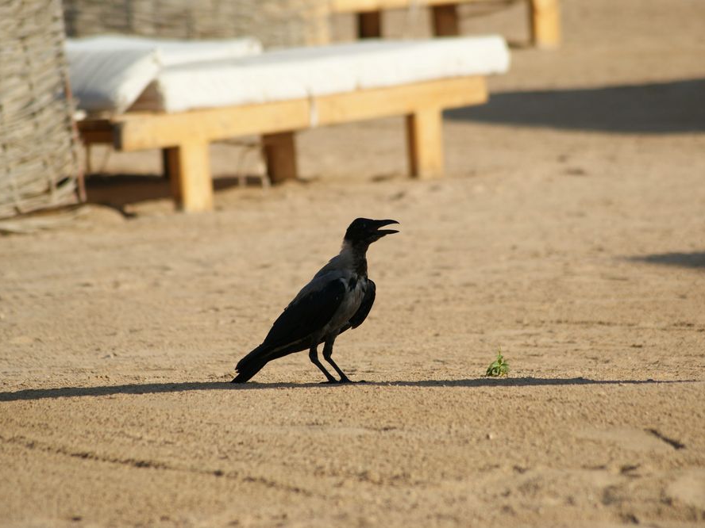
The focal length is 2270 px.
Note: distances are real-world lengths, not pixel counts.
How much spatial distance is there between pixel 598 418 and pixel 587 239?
29.1 ft

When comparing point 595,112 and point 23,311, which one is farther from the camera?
point 595,112

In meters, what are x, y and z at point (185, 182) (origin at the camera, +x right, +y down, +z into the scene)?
(-1.53, -0.74, 20.78)

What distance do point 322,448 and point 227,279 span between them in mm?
7657

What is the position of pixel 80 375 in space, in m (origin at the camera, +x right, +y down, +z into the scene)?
(-1.39, 0.57, 11.60)

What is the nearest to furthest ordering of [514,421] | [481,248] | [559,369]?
[514,421] → [559,369] → [481,248]

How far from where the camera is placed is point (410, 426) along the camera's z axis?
29.3ft

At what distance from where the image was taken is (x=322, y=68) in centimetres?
2166

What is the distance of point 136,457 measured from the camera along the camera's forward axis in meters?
8.66

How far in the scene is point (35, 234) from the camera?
65.0 ft

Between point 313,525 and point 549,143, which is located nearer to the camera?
point 313,525

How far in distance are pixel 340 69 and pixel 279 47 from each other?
28.3ft

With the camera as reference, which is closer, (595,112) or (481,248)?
(481,248)

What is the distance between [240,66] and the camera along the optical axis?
20.6 meters

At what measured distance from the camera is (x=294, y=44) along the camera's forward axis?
30923 millimetres

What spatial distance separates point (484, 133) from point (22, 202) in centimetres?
1136

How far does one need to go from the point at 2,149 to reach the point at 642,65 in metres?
20.5

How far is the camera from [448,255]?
17.0 m

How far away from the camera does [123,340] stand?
43.3 ft

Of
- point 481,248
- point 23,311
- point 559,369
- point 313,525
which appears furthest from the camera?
point 481,248

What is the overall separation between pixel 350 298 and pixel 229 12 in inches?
779

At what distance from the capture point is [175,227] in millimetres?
19924

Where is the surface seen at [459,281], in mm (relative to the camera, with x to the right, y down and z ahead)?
(722, 121, 15374)
